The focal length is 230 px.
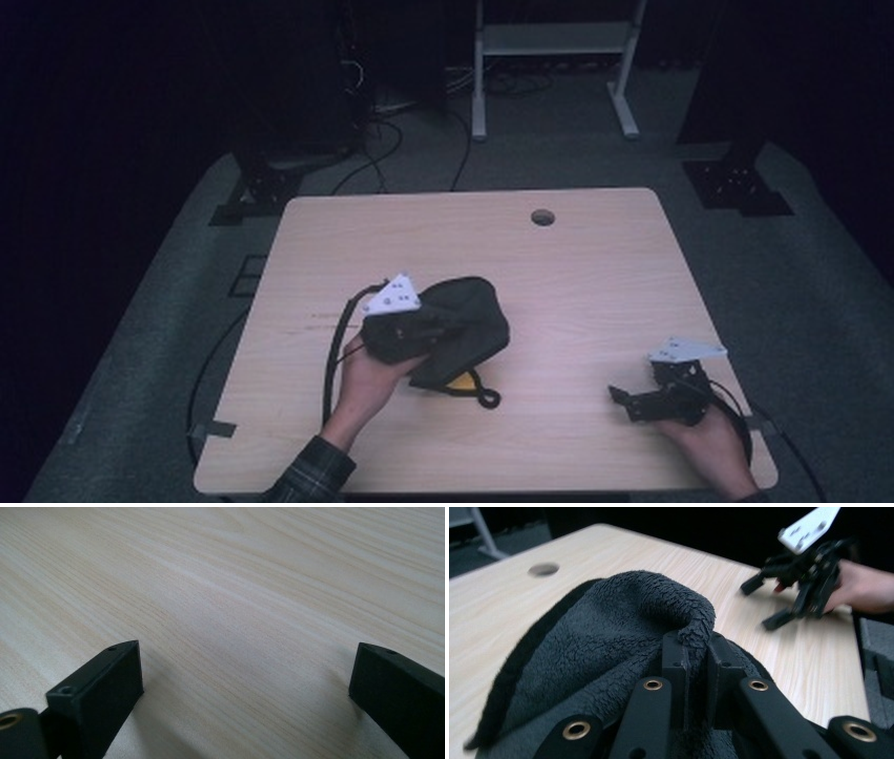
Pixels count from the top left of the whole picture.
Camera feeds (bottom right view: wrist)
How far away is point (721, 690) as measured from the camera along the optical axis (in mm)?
78

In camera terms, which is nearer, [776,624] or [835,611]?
[776,624]

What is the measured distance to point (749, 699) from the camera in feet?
0.21

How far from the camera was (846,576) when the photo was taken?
12.93 inches

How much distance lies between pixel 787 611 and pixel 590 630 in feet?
0.94

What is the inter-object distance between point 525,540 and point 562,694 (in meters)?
2.40

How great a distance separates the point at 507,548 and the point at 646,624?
7.543 ft

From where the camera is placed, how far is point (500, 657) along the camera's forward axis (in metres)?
0.26

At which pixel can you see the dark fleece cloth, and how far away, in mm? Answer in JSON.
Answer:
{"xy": [607, 644], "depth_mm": 121}

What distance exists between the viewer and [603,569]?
0.43m

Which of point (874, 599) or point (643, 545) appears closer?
point (874, 599)

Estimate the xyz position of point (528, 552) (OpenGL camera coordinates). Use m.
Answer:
(-0.285, 0.160, -0.450)

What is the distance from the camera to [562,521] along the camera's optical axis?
133.4cm

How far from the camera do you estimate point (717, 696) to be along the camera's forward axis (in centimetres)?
7.9

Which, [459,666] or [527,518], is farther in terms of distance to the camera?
[527,518]

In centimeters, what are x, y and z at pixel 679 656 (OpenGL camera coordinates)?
(0.3, -0.9, -8.3)

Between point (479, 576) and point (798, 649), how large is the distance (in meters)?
0.52

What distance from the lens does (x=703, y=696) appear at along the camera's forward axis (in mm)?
94
